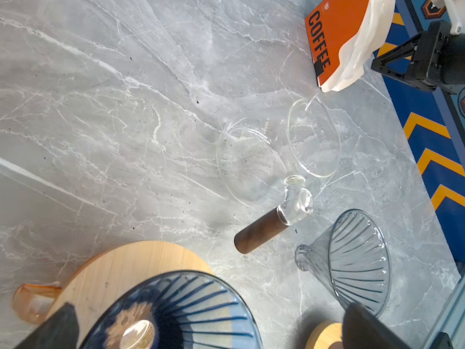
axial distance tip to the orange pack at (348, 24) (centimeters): 39
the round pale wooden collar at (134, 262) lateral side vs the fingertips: left
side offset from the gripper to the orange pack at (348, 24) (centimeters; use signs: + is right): +21
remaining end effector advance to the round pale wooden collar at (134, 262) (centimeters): 6
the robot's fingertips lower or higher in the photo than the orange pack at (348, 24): lower
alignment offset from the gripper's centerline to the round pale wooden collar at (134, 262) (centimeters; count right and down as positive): [-5, +4]
